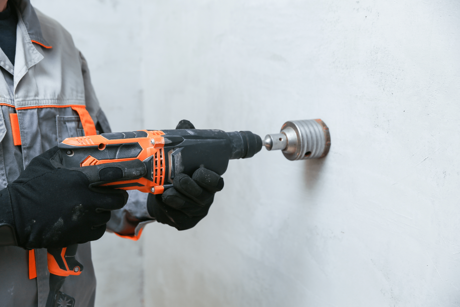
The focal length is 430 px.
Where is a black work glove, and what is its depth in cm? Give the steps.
Pixel: (186, 199)
Opposite edges: (155, 217), (222, 177)
Apparent size = sqrt((222 - 155)^2 + (217 - 177)^2) = 78 px
True size ≈ 13.8 cm
Distance from the camera = focal length * true size / apparent size = 430 * 13.8 / 78 = 76.1 cm
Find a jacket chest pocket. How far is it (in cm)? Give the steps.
Pixel: (68, 127)
Opposite edges: (56, 128), (82, 126)
Apparent size = sqrt((82 - 56)^2 + (128 - 126)^2) = 26 px
True size ≈ 5.2 cm
Distance from the camera = focal length * true size / apparent size = 430 * 5.2 / 26 = 86.0 cm
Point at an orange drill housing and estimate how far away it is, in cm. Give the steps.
Pixel: (145, 152)
Opposite edges: (65, 139), (164, 168)
Apparent size = sqrt((164 - 65)^2 + (168 - 139)^2) = 103 px
True size ≈ 17.1 cm
Distance from the camera = focal length * true size / apparent size = 430 * 17.1 / 103 = 71.4 cm
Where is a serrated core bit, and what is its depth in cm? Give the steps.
Pixel: (301, 140)
Opposite edges: (262, 142), (330, 138)
Apparent size = sqrt((330 - 262)^2 + (142 - 138)^2) = 68 px
True size ≈ 12.0 cm
Distance from the camera = focal length * true size / apparent size = 430 * 12.0 / 68 = 75.9 cm
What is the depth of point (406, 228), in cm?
65.3
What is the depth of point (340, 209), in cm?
75.7
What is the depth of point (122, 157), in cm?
70.2
